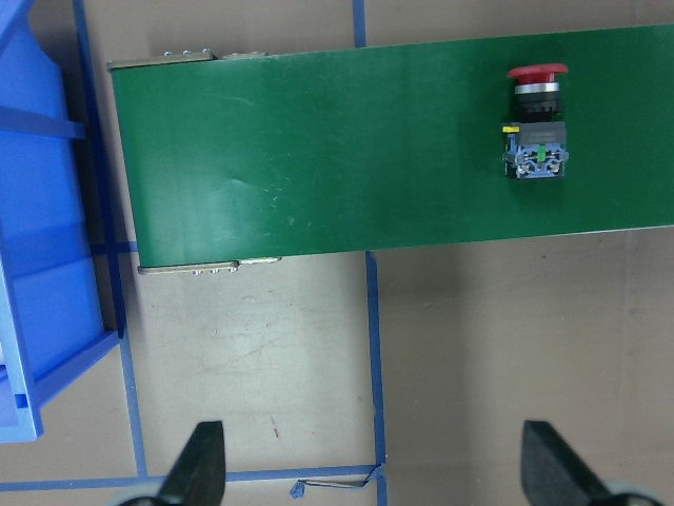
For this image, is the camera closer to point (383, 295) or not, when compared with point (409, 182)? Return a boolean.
False
